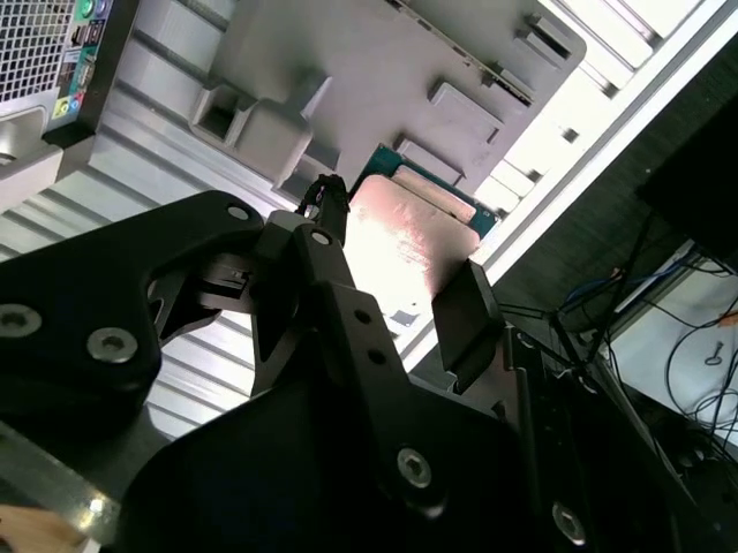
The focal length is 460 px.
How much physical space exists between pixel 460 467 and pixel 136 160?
14.82 inches

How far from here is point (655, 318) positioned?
4.236 ft

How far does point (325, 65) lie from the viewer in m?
0.321

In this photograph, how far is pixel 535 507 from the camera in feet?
0.226

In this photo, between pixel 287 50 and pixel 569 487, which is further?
pixel 287 50

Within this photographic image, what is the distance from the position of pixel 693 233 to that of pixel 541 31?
0.983m

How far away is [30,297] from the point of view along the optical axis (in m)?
0.066

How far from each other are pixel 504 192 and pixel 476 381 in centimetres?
28.4

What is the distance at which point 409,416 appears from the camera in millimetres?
73

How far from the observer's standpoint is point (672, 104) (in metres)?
1.121

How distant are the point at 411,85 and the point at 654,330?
130.7 cm

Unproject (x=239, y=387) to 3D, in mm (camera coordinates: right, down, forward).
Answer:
(-140, 126, 499)

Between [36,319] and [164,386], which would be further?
[164,386]

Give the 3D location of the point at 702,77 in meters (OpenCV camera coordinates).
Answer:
(0.808, -0.471, 1.088)

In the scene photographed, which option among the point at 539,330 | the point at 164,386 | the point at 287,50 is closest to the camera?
the point at 287,50

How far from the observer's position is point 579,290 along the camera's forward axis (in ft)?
4.564

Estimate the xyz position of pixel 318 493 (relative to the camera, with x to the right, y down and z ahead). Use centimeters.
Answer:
(-0.7, 3.1, 6.4)

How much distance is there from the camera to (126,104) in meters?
0.345

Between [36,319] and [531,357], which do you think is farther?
[531,357]

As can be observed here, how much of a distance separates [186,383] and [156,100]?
0.970 ft

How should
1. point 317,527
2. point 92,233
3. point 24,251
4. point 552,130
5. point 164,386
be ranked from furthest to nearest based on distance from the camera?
point 164,386, point 24,251, point 552,130, point 92,233, point 317,527

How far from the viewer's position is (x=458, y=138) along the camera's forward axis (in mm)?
344

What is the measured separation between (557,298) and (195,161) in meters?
1.315
